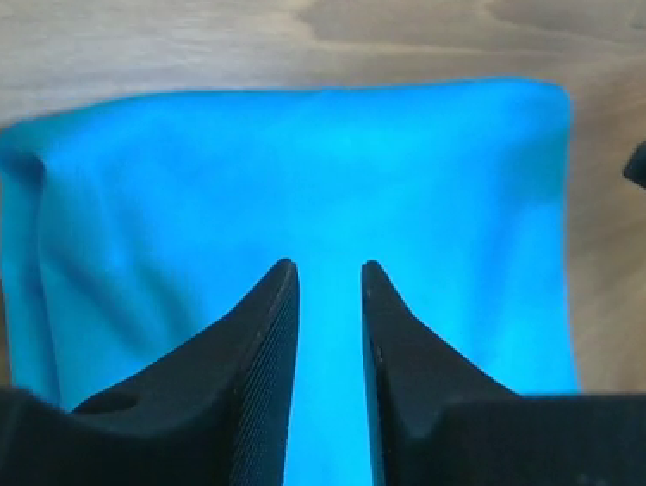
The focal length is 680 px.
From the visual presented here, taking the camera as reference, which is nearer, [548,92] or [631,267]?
[548,92]

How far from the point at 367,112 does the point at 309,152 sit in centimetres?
3.0

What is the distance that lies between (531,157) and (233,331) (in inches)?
8.92

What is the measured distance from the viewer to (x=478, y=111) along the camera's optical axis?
0.893 ft

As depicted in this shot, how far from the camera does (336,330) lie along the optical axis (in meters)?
0.238

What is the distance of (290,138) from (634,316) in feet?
0.886

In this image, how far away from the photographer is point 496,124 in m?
0.281

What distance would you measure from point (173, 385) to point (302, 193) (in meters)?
0.149

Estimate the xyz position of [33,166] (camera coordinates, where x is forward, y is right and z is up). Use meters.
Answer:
(0.173, -0.073, 0.020)

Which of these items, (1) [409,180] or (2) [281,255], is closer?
(2) [281,255]

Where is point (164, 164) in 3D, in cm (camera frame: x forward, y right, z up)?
(19.3, -4.5, 2.3)

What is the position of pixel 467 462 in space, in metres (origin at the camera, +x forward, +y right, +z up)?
(0.034, 0.007, -0.011)

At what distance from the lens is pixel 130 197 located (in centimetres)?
18.7

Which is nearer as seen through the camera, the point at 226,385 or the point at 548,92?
the point at 226,385

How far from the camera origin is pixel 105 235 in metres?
0.182

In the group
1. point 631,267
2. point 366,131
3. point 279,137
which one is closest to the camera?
point 279,137

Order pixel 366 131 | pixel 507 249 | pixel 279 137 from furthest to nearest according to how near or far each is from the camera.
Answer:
1. pixel 507 249
2. pixel 366 131
3. pixel 279 137

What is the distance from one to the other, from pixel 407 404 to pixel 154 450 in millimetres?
34

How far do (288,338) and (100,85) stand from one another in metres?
0.112

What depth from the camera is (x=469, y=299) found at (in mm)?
278

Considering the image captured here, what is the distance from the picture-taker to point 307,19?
23.8cm

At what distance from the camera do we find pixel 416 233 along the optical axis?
0.262 m

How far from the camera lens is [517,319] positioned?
0.291 meters
